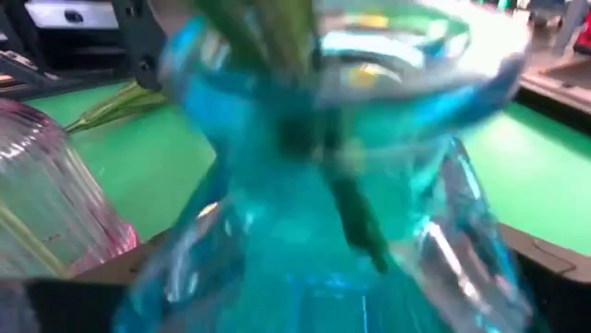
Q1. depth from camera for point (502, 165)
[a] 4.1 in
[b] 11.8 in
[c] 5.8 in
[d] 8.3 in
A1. [d] 8.3 in

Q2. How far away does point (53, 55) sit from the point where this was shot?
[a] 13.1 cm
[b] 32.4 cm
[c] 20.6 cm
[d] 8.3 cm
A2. [a] 13.1 cm

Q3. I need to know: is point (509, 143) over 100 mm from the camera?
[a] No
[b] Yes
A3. [b] Yes

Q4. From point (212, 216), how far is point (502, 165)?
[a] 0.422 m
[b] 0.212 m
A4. [b] 0.212 m

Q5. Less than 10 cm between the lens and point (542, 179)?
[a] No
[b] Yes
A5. [a] No

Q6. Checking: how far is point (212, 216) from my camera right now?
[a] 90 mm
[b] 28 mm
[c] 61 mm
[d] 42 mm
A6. [a] 90 mm

